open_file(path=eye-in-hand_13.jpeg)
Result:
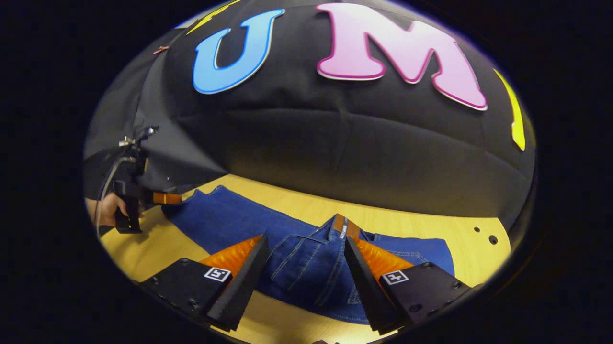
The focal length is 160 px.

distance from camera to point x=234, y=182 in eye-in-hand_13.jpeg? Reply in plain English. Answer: About 51.5 centimeters from the camera.
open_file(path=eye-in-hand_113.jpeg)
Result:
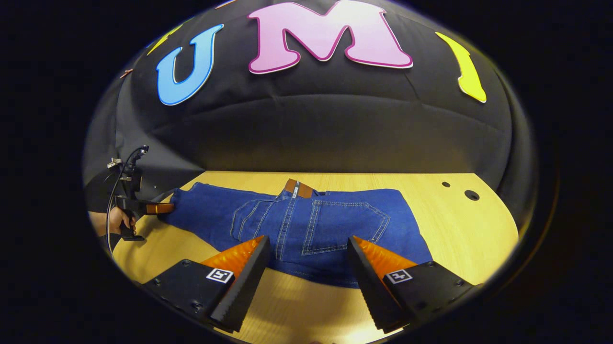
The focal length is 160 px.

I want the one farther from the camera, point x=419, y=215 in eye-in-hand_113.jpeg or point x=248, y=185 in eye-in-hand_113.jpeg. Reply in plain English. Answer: The farther one is point x=248, y=185 in eye-in-hand_113.jpeg.
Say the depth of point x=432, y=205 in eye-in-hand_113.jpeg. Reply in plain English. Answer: 25.9 centimeters, roughly.
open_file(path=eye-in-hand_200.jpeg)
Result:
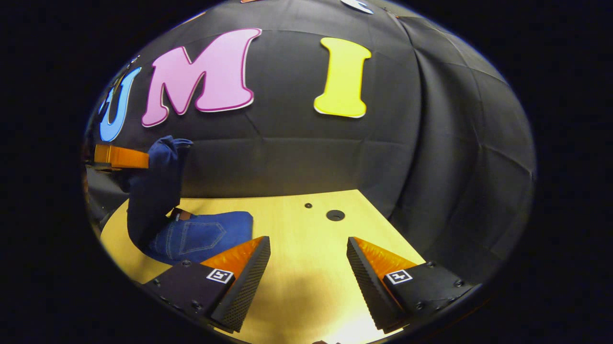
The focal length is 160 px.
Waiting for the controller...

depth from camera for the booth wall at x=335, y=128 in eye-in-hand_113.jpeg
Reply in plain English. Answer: Depth: 35.5 centimeters.
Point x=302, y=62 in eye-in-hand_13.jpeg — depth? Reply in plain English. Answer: About 23.7 centimeters.
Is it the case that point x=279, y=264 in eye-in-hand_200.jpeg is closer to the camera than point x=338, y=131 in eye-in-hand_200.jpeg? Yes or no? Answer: yes
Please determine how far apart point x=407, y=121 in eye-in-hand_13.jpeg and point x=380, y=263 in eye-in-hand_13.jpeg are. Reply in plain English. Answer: 28.1 centimeters or so.
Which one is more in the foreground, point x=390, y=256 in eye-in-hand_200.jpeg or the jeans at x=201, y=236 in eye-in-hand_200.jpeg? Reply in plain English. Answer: Point x=390, y=256 in eye-in-hand_200.jpeg.
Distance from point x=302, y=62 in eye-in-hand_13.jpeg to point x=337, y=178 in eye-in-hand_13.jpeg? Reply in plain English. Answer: About 31.8 centimeters apart.
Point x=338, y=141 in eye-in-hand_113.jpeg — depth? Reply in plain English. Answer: Its depth is about 37.7 centimeters.
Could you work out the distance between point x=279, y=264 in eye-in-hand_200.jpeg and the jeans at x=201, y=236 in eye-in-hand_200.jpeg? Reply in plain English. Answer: They're about 19.9 centimeters apart.
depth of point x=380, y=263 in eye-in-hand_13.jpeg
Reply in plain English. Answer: I'd say 9.0 centimeters.
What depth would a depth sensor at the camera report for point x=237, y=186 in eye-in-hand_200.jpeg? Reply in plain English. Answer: Somewhere near 46.2 centimeters.
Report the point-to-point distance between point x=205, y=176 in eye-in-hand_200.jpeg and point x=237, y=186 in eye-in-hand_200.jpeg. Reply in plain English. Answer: I'd say 11.5 centimeters.
